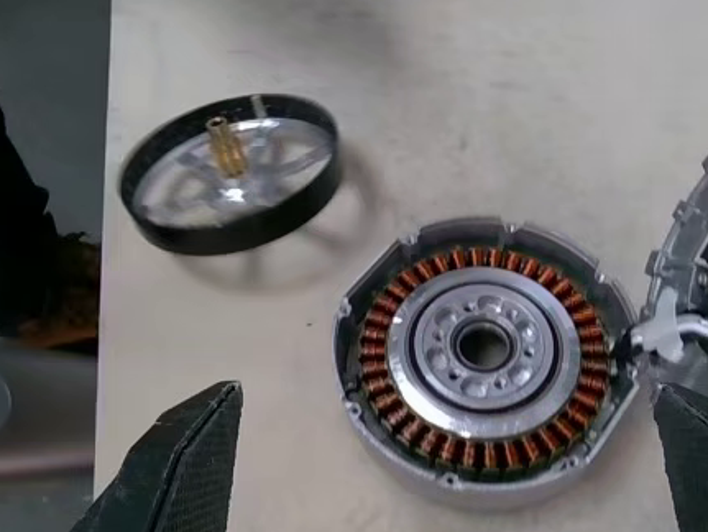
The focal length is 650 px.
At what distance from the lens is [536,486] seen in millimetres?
167

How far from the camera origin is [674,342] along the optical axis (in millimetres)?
169

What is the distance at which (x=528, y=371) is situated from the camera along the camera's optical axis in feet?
0.625

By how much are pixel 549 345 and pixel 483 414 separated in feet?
0.097

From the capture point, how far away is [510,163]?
267 millimetres

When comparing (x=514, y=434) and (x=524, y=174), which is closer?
(x=514, y=434)

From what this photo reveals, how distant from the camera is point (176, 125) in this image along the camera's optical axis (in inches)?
9.47

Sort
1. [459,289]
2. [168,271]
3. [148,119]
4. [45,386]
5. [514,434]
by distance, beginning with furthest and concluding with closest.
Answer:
[45,386], [148,119], [168,271], [459,289], [514,434]

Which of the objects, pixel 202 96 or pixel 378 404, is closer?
pixel 378 404

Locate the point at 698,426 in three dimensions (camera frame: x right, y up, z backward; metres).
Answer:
(0.049, -0.023, -0.089)

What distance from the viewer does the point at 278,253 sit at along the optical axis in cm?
25.0

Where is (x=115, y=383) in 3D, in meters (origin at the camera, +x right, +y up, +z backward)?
(-0.082, -0.041, -0.224)

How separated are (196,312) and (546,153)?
15.3 cm

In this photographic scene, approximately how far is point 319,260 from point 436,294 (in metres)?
0.057

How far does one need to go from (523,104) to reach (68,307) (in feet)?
3.150

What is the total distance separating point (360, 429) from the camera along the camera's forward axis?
0.178 metres

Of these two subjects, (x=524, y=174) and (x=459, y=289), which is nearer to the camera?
(x=459, y=289)

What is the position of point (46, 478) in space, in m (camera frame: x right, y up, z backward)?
(-0.193, -0.134, -0.403)

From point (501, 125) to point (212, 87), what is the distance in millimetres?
133

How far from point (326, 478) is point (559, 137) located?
0.558 feet

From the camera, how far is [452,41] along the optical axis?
31.4 cm

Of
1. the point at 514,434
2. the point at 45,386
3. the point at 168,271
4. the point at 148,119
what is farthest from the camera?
the point at 45,386

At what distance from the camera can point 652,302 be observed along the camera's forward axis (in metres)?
0.185
